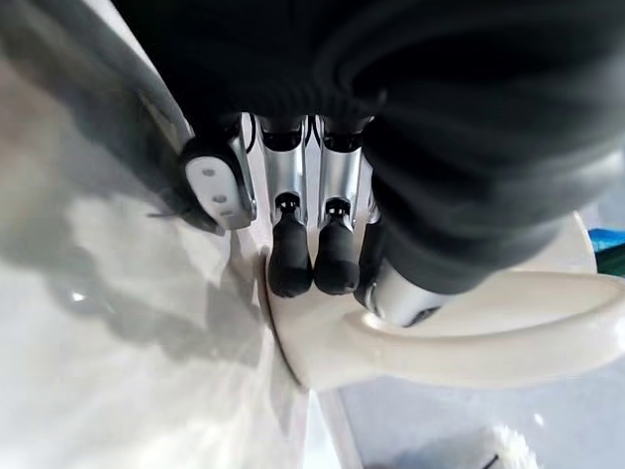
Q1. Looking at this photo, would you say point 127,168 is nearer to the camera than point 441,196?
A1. no

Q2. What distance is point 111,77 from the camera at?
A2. The distance from the camera to point 111,77 is 89 millimetres.

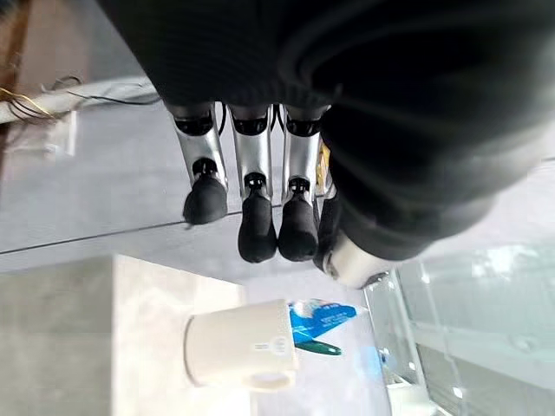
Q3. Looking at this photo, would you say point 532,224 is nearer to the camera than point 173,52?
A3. no

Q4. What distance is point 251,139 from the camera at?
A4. The distance from the camera to point 251,139 is 137 millimetres.

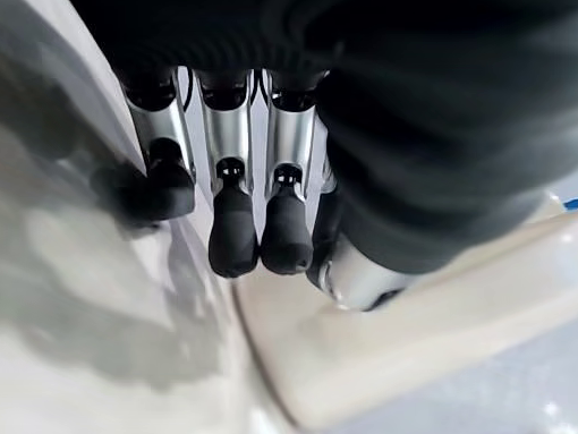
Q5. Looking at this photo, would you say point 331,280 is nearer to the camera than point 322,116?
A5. no

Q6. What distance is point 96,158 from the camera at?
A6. The distance from the camera to point 96,158 is 100 millimetres.

